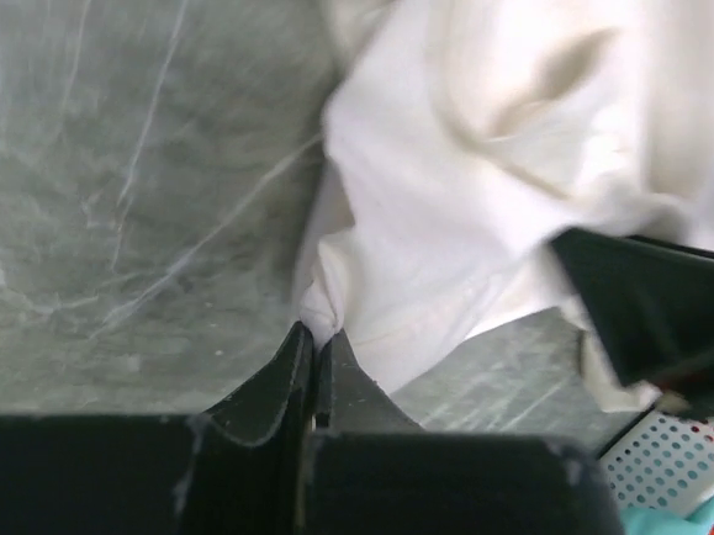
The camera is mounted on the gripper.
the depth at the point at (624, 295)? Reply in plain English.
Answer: Looks like 21.5 cm.
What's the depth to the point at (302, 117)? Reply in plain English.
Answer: 17.2 cm.
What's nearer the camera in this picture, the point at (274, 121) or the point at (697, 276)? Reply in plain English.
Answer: The point at (274, 121) is the nearer one.
